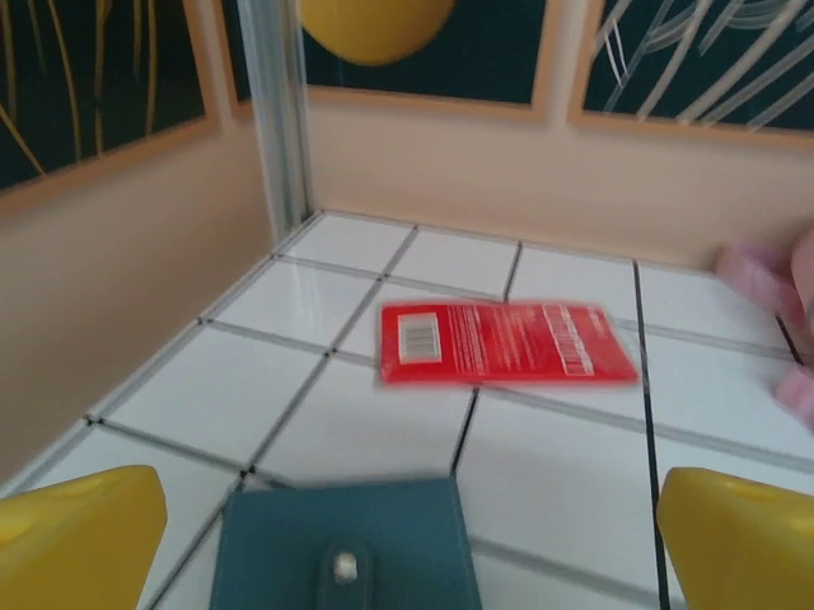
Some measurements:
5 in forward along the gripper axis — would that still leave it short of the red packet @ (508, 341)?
yes
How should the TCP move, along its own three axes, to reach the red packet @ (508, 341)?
right: 6.6 cm, then down: 9.6 cm, then forward: 22.1 cm
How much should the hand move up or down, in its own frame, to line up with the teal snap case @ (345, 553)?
down: 10.7 cm
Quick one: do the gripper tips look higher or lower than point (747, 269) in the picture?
lower
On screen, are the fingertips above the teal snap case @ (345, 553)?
yes
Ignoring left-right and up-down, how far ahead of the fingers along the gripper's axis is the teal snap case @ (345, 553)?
approximately 6.8 cm
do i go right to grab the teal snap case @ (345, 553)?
no
